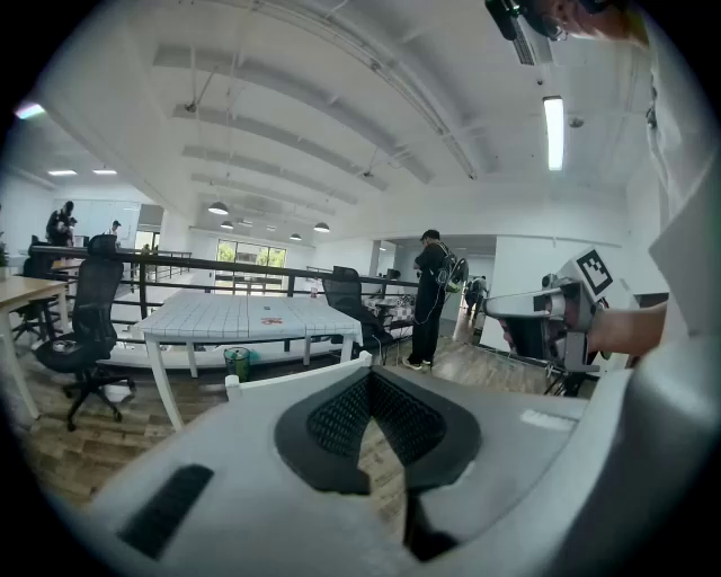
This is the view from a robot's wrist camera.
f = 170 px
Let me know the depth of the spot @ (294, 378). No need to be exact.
1 foot.

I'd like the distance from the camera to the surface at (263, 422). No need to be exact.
1 foot.

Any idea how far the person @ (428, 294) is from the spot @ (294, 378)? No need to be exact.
6 feet.

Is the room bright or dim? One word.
Bright

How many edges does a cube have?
A cube has twelve edges.

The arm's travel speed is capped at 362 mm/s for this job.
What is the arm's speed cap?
The arm's speed cap is 362 mm/s.

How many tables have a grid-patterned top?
There is one table with a grid-patterned top.

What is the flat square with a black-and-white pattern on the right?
It is a printed visual tracking marker.

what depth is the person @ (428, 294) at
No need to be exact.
6 feet.

